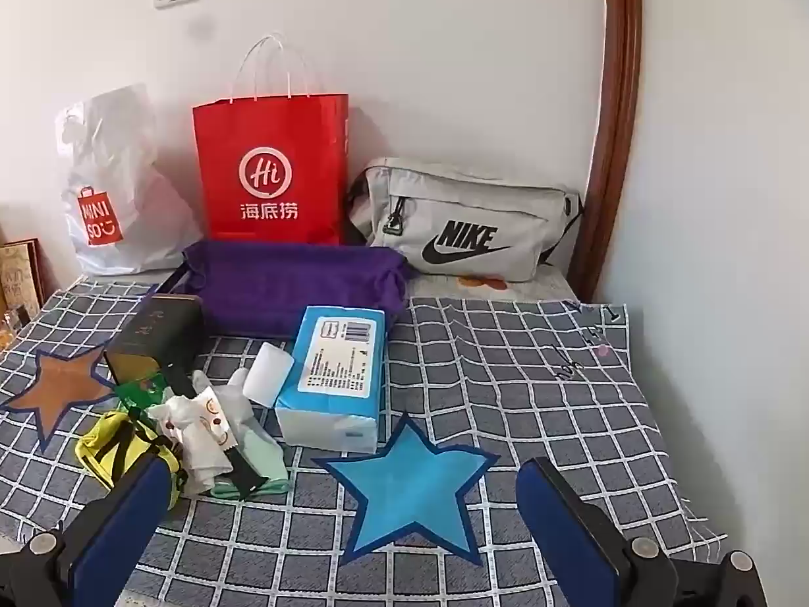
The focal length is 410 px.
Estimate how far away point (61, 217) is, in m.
0.76
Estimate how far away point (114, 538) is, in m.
0.07
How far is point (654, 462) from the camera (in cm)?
32.6
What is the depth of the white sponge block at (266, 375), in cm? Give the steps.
Real span ≈ 5.4 cm
Edge pixels: (254, 403), (279, 348)
Apparent span = √((279 - 254)² + (403 - 348)²) = 60 px
Distance = focal length × real span / apparent span = 410 × 5.4 / 60 = 36.9 cm
